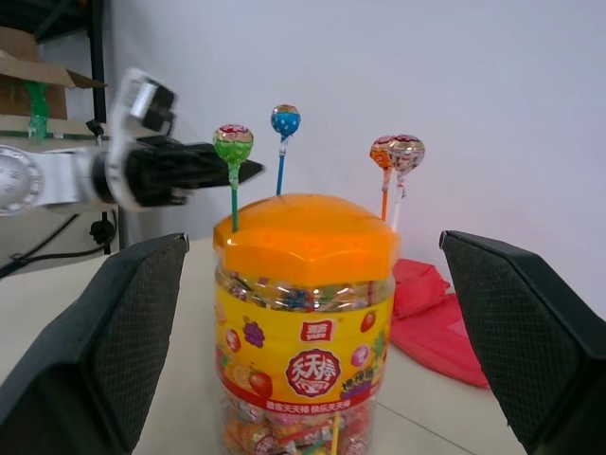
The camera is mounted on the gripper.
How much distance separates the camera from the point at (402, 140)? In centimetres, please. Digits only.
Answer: 27.9
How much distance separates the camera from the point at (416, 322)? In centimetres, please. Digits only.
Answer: 54.6
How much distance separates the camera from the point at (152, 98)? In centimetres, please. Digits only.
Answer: 30.3
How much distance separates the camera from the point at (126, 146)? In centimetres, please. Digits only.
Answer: 31.0
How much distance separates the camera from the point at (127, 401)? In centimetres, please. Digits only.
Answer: 6.6
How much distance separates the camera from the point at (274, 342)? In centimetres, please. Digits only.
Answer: 24.8
